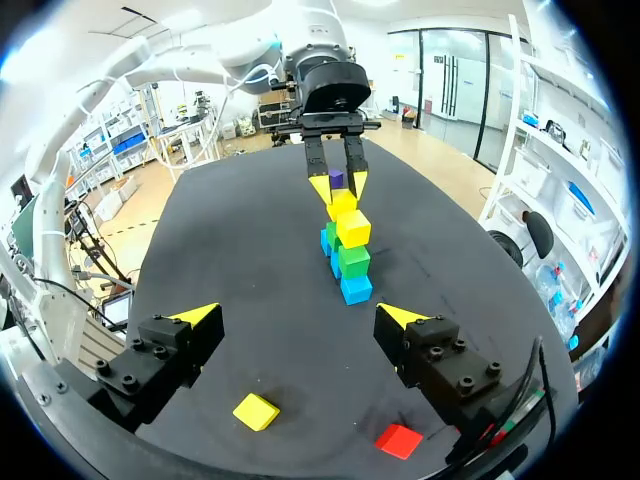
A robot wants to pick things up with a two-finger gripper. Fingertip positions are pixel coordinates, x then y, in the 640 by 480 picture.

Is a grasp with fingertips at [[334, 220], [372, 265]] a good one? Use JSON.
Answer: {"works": false, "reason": "blocked"}

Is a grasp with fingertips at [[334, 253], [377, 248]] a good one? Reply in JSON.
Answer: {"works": true}

